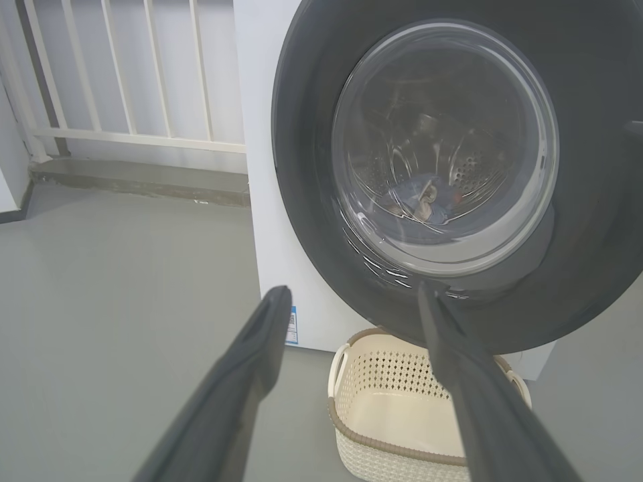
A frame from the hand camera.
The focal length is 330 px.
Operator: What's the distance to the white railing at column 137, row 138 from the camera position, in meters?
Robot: The white railing at column 137, row 138 sits about 1.634 m away.
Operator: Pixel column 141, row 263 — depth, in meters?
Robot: 1.117 m from the camera.
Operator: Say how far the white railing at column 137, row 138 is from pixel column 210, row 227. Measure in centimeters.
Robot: I'd say 65.5 cm.
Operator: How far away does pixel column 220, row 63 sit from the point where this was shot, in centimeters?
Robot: Estimated at 139.1 cm.
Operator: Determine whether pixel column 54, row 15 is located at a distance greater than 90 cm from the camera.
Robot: yes
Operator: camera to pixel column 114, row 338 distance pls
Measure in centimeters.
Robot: That's 80.5 cm.
